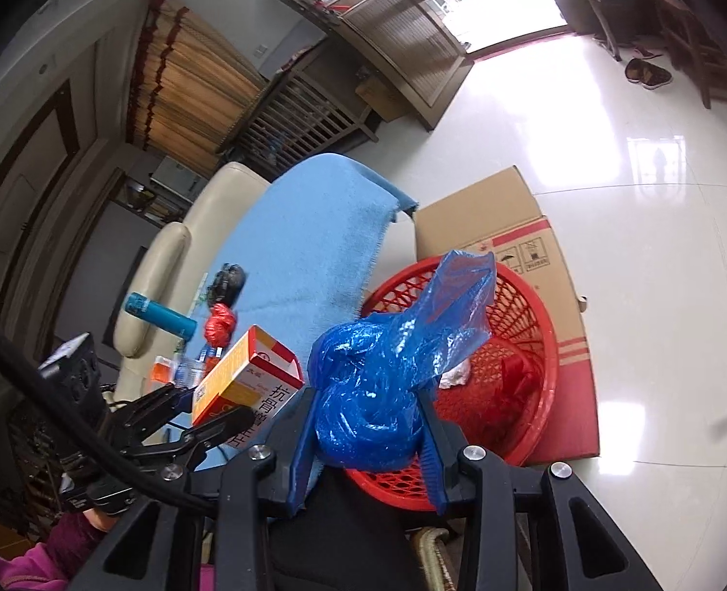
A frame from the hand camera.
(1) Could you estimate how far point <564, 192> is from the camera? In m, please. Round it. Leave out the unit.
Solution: 0.76
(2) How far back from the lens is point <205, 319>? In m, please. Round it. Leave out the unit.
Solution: 0.66
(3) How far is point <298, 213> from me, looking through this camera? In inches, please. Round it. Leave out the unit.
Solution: 19
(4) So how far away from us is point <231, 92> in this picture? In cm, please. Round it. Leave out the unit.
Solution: 231
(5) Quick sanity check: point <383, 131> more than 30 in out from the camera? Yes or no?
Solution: Yes
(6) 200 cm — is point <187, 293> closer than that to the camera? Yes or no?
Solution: Yes
